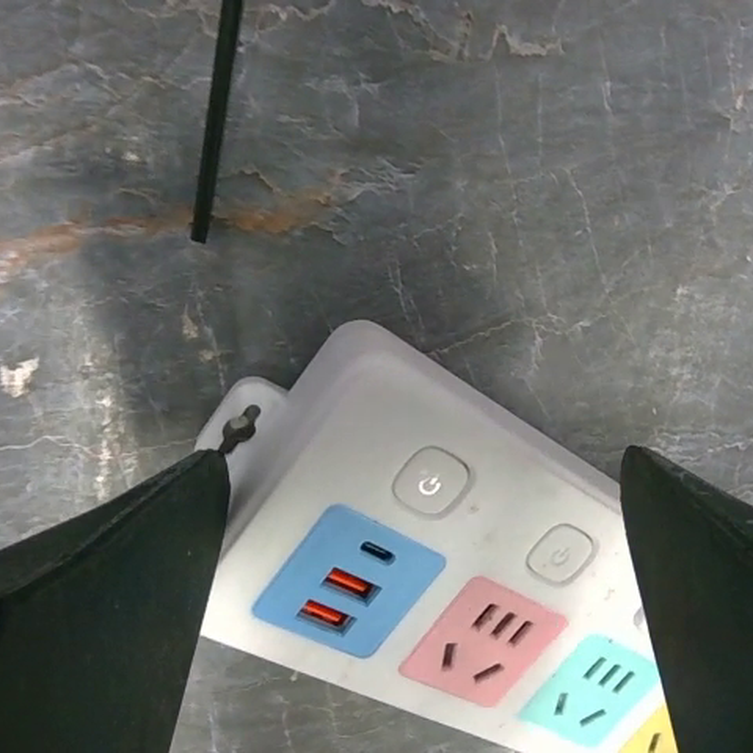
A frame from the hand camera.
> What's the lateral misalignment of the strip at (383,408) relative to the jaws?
left: 8 mm
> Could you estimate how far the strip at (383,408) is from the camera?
140 mm
